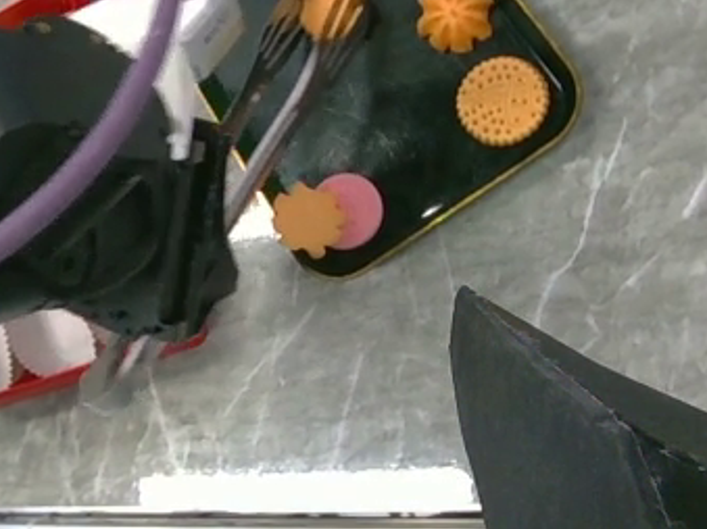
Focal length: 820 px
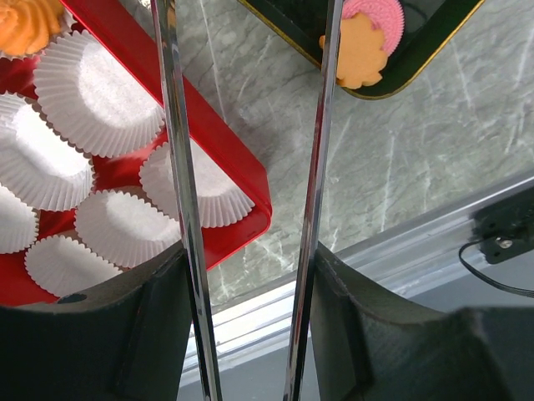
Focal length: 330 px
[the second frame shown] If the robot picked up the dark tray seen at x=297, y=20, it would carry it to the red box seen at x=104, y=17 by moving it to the left in the frame.
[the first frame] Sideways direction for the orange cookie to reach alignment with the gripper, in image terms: left.
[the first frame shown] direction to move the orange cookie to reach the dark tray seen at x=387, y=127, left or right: left
